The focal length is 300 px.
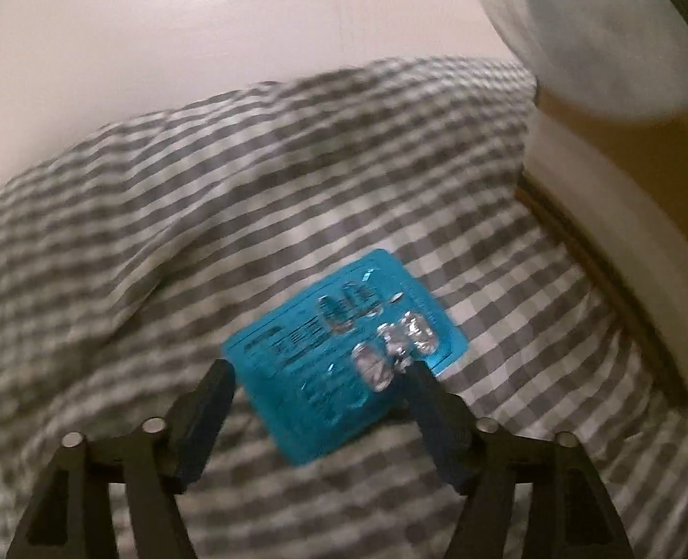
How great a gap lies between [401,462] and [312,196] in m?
0.150

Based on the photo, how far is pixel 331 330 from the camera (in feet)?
0.442

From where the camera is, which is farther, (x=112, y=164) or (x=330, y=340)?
(x=112, y=164)

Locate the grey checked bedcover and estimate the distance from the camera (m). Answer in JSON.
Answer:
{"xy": [182, 224], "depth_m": 0.163}

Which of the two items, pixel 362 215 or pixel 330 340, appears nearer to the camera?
pixel 330 340

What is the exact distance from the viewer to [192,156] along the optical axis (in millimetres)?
179

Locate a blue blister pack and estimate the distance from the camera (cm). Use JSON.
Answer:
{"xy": [345, 352], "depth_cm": 13.0}

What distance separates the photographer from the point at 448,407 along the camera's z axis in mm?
82

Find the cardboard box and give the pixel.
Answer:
(628, 205)

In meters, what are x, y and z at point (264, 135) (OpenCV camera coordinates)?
(-0.054, -0.101, 0.191)

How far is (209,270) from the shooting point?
0.525ft

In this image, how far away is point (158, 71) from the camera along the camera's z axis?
7.05 inches

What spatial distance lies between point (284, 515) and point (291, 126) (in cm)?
22.9

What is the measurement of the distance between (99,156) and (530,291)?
29.7 centimetres

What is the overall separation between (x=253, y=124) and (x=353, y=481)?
22.5cm

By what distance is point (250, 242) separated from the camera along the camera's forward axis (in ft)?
0.549

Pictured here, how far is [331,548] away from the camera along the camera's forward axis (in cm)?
8.1

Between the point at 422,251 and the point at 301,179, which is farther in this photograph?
the point at 301,179

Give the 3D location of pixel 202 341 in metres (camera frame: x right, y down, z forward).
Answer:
(-0.073, 0.032, 0.144)

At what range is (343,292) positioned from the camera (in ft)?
0.467
